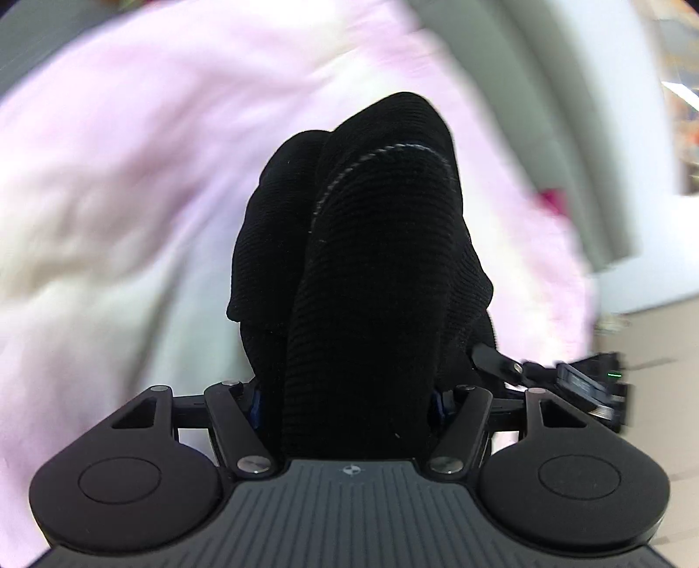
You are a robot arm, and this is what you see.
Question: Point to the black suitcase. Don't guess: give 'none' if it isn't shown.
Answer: none

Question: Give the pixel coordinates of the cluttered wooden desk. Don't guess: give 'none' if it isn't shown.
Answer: none

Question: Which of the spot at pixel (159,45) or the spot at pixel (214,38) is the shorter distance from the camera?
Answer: the spot at pixel (159,45)

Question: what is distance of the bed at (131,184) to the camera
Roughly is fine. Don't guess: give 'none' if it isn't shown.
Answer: 0.16 m

